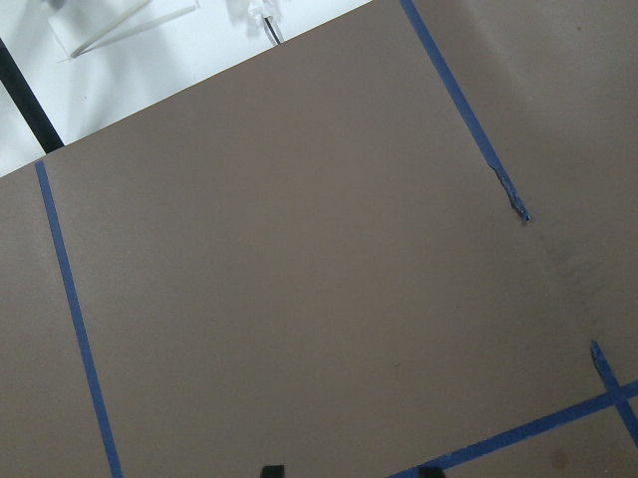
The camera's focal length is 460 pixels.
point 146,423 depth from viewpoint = 0.403 metres
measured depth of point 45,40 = 0.634 metres
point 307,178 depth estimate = 0.424 metres
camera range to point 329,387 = 0.382 metres
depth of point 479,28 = 0.424 metres
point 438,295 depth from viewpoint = 0.381 metres
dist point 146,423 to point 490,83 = 0.426 metres
